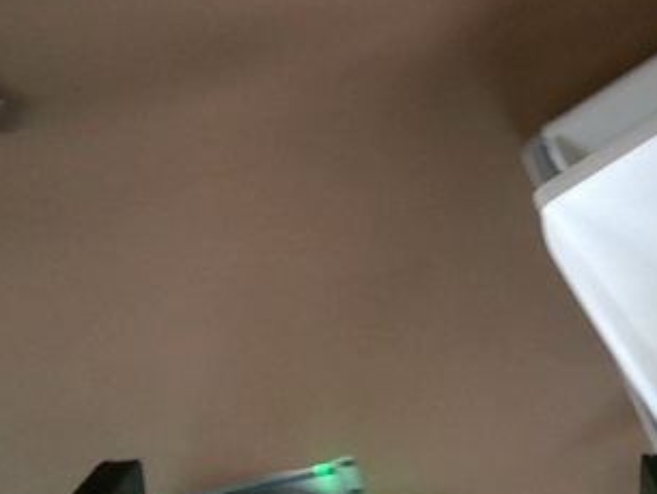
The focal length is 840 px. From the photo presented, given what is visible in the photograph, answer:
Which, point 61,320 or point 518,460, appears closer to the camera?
point 61,320

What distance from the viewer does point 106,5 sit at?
1.465ft

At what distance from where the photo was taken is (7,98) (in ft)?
1.565

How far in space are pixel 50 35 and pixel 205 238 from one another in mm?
156

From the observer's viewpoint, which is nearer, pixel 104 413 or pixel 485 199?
pixel 485 199

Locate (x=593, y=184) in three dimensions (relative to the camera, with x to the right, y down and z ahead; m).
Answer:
(0.093, -0.022, 0.283)

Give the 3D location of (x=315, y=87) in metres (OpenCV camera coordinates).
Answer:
(-0.007, -0.093, 0.484)

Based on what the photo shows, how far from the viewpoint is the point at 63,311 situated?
1.884 ft

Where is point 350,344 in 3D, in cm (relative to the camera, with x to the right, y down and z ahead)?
(1.7, 6.8, 61.3)

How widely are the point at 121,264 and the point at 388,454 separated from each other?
27.5 cm

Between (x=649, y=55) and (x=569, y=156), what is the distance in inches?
3.14

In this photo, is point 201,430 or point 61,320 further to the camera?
point 201,430

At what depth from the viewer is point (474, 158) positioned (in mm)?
521

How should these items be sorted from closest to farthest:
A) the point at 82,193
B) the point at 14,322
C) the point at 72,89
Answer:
the point at 72,89 → the point at 82,193 → the point at 14,322

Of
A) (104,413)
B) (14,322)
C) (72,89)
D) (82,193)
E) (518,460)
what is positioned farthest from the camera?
(518,460)

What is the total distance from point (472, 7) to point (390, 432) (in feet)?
1.173

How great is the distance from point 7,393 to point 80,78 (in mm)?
251

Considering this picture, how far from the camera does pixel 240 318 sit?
1.934 ft

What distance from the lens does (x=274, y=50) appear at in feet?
1.534

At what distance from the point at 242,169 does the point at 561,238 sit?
26.5cm

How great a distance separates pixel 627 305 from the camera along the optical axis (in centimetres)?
32.1

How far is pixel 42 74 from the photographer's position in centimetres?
47.0

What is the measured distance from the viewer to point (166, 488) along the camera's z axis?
693 mm
